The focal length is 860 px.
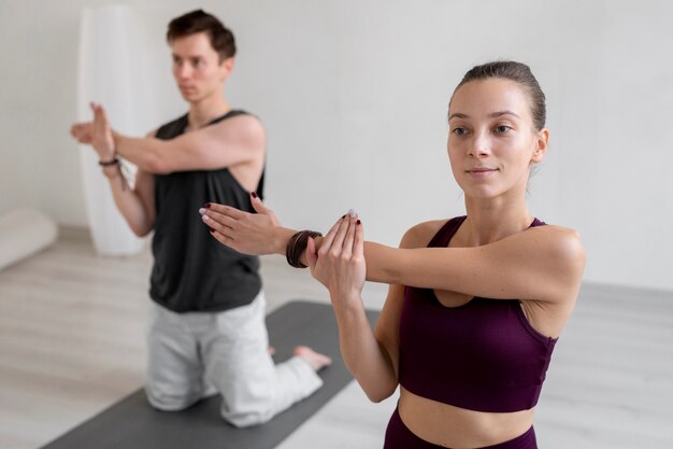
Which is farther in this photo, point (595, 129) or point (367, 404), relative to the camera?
point (595, 129)

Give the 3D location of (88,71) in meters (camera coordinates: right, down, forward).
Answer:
(-1.59, -0.98, 5.49)

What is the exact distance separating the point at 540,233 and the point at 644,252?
3459 mm

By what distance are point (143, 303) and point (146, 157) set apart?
1976 millimetres

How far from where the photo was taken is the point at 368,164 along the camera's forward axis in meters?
5.07

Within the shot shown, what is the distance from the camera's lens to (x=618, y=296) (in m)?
4.70

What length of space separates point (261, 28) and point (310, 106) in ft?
1.90

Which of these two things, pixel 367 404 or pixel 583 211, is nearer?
pixel 367 404

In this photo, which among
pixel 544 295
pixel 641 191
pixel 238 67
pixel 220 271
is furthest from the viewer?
pixel 238 67

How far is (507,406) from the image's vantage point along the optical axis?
1.48 m

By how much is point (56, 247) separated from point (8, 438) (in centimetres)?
309

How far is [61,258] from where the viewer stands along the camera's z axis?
570 centimetres

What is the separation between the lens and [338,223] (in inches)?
55.8

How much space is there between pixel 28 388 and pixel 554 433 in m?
2.12

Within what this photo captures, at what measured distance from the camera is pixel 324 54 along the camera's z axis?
16.9ft

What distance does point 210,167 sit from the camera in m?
2.97

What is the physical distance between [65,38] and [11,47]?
48cm

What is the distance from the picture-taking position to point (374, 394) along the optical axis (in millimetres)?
1580

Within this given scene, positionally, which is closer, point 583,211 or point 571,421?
point 571,421

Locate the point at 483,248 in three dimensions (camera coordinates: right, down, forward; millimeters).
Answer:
(247, 40, 1441)

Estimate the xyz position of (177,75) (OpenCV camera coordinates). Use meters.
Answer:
(-0.55, -0.52, 2.97)

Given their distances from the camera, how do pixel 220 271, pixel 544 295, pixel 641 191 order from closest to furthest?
1. pixel 544 295
2. pixel 220 271
3. pixel 641 191

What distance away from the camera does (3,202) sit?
6438mm
